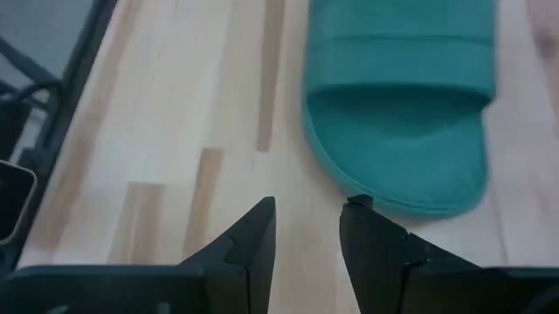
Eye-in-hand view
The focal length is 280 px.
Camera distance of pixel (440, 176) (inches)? Approx. 6.3 in
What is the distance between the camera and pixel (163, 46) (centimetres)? Approx. 22.1 cm
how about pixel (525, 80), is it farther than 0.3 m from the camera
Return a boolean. False
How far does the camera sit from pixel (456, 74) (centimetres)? Approx. 13.5 cm
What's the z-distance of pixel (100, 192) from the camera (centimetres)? Approx. 18.0 cm
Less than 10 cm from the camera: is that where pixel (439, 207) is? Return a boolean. False
